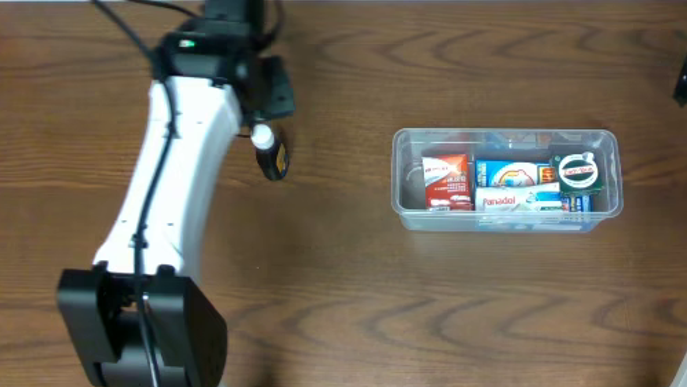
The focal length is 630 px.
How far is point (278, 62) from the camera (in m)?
0.724
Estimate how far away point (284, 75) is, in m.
0.726
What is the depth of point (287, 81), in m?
0.726
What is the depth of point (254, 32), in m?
0.624
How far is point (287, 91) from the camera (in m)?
0.727
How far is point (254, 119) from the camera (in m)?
0.726
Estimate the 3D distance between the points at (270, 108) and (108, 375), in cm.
35.8
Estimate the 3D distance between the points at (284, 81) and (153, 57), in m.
0.190
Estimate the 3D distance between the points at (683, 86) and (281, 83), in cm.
49.0
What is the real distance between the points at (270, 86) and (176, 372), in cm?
36.9
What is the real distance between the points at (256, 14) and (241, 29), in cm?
3.8
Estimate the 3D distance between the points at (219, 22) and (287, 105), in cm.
14.7
